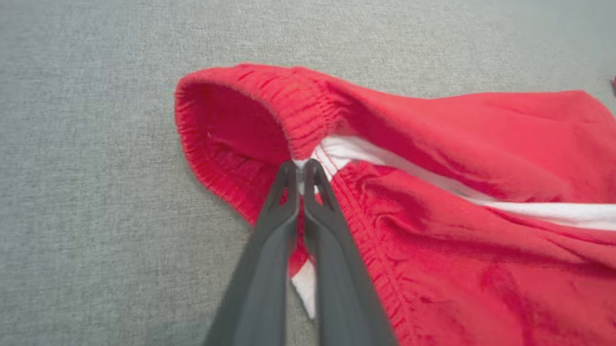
- Please report the distance between the lens and the point at (174, 72).
A: 9.1 cm
B: 17.2 cm
C: 32.4 cm
- B
- How far apart, point to point, are the point at (174, 72) and the point at (180, 261)?
A: 6.9 cm
B: 11.3 cm
- B
- the point at (515, 175) further from lens than the point at (5, 301)
A: No
B: Yes
- B
- camera to the point at (180, 261) distance pls
A: 7.9 cm
B: 13.3 cm
- B
